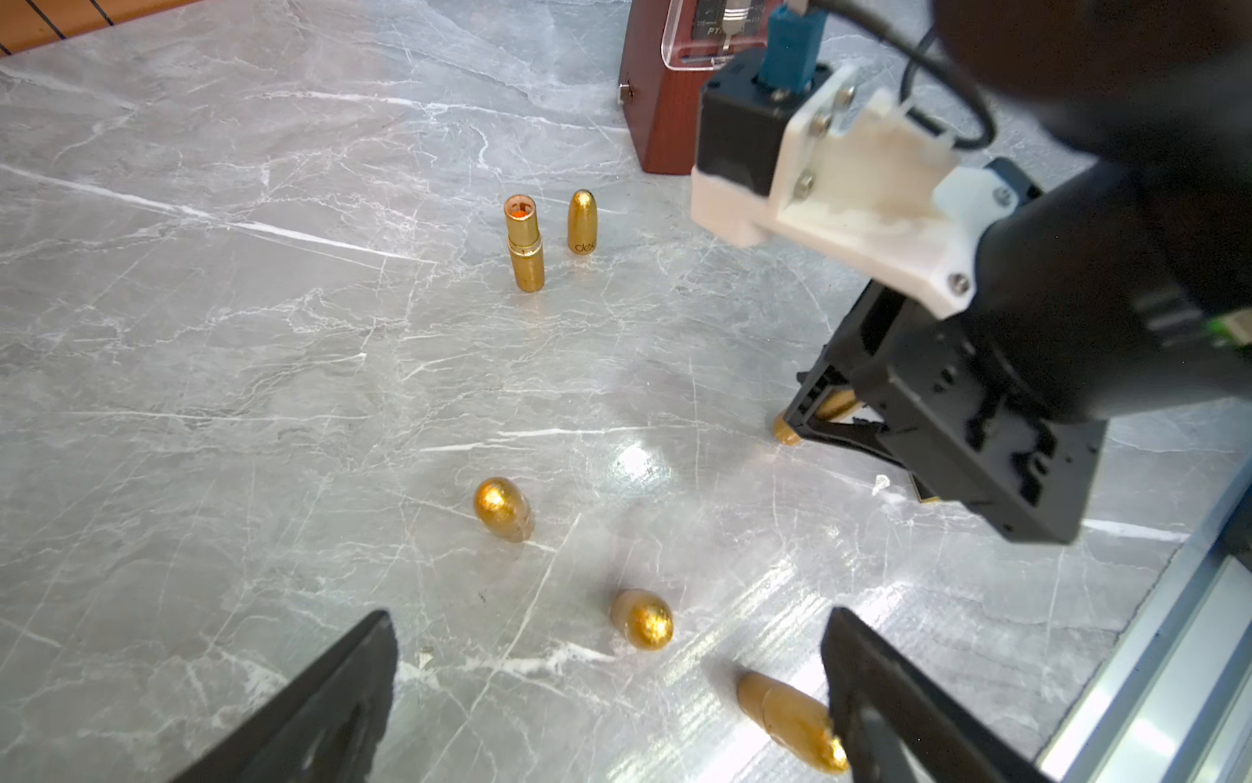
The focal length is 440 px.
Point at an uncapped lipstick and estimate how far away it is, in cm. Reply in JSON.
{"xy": [525, 250], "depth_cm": 24.3}
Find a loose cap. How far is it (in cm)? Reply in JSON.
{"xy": [581, 222], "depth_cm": 26.8}
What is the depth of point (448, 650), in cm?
20.1
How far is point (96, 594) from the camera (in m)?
0.20
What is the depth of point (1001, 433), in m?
0.12
